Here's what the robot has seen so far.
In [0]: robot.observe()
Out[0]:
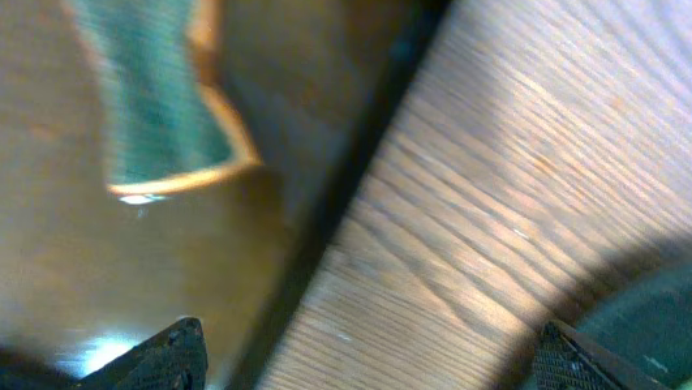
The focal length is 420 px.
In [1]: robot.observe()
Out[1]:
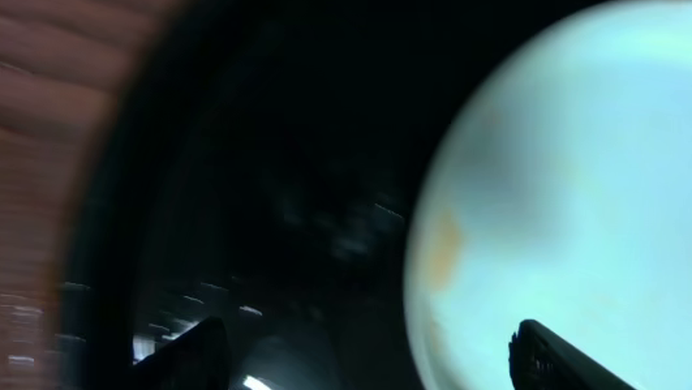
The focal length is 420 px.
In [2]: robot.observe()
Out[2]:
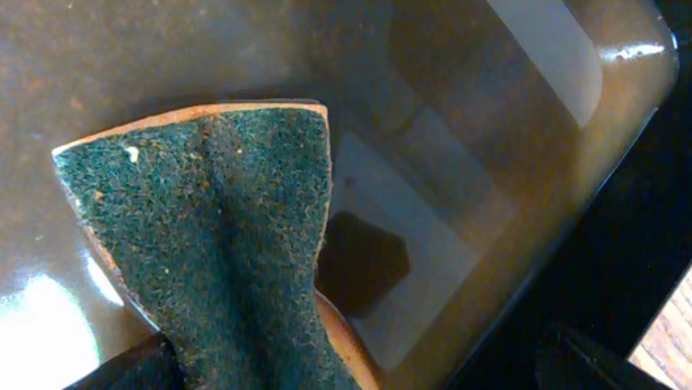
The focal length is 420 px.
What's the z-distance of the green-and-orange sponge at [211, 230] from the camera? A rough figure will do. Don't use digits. eight centimetres
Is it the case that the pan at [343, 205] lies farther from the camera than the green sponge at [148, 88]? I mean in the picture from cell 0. yes
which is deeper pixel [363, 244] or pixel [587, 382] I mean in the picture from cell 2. pixel [363, 244]
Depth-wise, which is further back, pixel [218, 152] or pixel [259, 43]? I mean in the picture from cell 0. pixel [259, 43]
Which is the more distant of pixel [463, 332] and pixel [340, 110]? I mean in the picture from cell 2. pixel [463, 332]
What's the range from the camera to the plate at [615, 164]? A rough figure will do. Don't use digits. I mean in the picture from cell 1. sixteen centimetres
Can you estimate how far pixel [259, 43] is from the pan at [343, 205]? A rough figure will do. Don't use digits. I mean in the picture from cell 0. nine centimetres
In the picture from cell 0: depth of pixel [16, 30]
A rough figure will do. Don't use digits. eighteen centimetres
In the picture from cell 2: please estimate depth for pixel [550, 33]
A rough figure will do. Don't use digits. thirteen centimetres
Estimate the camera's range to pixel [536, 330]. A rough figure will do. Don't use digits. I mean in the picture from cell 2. thirteen centimetres
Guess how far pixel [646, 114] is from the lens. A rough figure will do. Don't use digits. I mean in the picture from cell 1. fifteen centimetres
